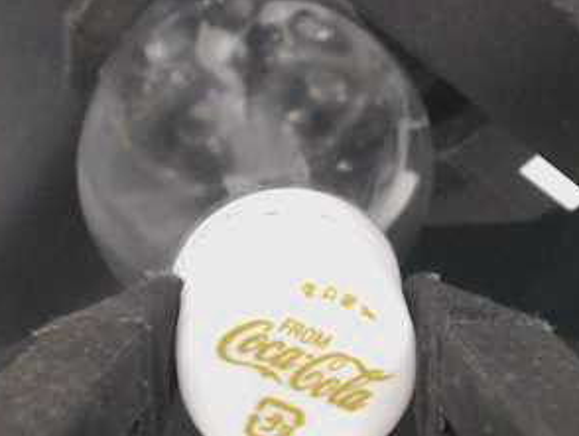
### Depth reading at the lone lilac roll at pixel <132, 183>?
I can't tell, because I don't see any lone lilac roll.

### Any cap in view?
yep

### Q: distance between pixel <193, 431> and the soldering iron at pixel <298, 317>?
I can't see the soldering iron here.

